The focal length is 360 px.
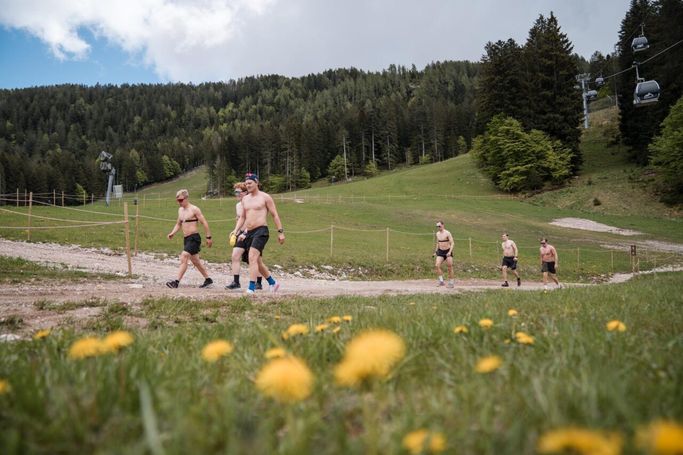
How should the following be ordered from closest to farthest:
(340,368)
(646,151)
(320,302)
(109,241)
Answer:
1. (340,368)
2. (320,302)
3. (109,241)
4. (646,151)

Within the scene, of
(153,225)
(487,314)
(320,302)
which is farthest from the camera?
(153,225)

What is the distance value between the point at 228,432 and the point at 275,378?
207 mm

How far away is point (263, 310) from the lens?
5.03 metres

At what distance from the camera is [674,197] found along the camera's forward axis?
40156 millimetres

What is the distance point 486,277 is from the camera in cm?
1867

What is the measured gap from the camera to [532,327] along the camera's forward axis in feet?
8.18

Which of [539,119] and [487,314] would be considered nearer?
[487,314]

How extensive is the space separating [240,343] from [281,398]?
151 centimetres

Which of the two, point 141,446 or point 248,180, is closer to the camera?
point 141,446

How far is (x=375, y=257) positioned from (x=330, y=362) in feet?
60.0

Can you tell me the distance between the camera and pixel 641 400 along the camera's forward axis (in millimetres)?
1050

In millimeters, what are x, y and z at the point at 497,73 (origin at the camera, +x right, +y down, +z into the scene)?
(26053, -25830, 60812)

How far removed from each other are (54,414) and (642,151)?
6731 centimetres

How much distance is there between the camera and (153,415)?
3.14 feet

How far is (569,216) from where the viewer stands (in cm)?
4162

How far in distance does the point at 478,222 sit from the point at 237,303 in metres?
38.4

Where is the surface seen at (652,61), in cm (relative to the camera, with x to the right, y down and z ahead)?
(4511, -2408, 5269)

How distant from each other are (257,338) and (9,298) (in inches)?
207

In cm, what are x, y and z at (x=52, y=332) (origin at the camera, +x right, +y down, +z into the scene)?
(-213, 77, 267)

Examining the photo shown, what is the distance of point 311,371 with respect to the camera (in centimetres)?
162

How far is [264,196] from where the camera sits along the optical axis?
329 inches

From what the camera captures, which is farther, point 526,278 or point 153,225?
point 153,225
